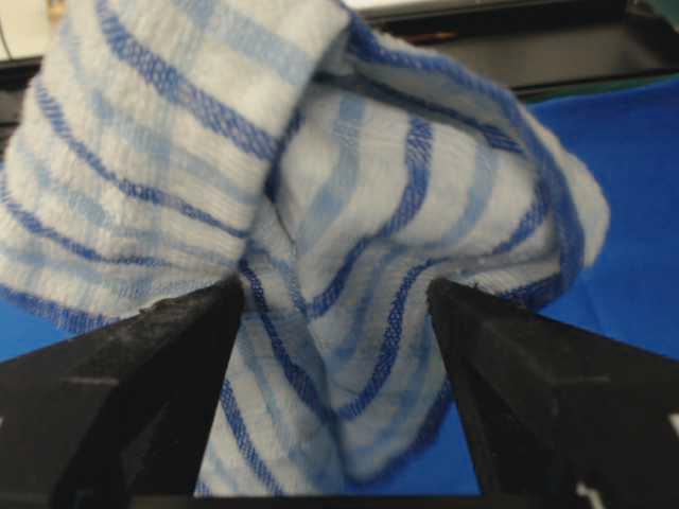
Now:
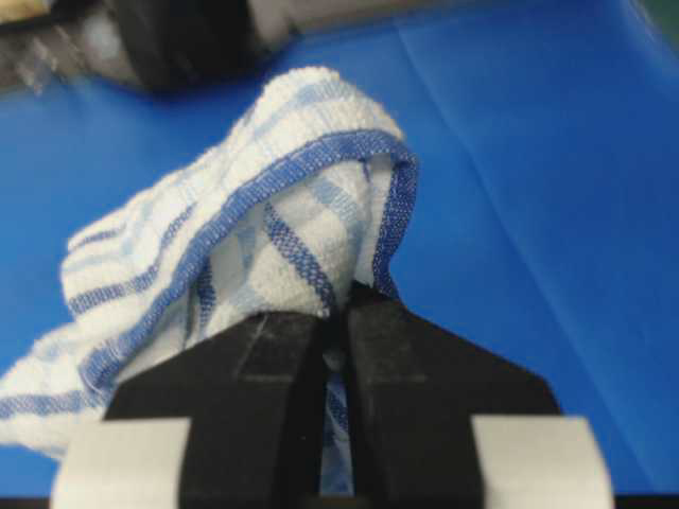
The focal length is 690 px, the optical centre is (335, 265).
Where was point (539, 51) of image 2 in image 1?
[650, 167]
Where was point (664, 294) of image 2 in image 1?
out of view
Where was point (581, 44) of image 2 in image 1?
out of view
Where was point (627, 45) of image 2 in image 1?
out of view
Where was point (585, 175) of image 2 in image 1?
out of view
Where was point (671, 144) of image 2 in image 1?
out of view
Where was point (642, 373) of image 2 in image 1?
out of view
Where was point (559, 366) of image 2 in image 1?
out of view
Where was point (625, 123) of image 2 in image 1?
out of view
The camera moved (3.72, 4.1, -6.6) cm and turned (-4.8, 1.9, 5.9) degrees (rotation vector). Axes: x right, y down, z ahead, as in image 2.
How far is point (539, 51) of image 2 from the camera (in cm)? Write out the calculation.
Same point in image 1: (650, 167)
Lens distortion: small
With the camera's turn undone = (650, 167) rotated by (4.8, -1.9, -5.9) degrees = (613, 78)
Disparity in x = 613 - 539 = 74 px
Pixels from centre = 613 - 335 = 278 px
Depth = (focal length · move right - pixels from centre · move ahead) / disparity = (690 · 3.72 - 278 · (-6.6)) / 74 = (2566.8 - (-1834.8)) / 74 = 4401.6 / 74 = 59.5 cm
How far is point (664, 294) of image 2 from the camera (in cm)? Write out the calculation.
Same point in image 1: out of view, so can't triangulate
Depth ≈ 40.6 cm
